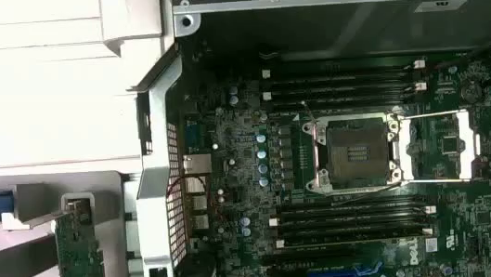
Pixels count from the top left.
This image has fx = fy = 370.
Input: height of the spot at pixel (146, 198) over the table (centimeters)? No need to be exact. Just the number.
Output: 17
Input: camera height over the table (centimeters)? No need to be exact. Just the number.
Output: 37
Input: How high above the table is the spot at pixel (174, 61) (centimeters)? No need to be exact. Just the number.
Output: 15
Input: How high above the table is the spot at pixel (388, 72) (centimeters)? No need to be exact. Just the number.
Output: 2
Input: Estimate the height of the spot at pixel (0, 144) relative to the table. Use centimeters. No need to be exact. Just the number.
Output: 0
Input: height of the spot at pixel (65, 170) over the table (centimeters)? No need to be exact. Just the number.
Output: 0
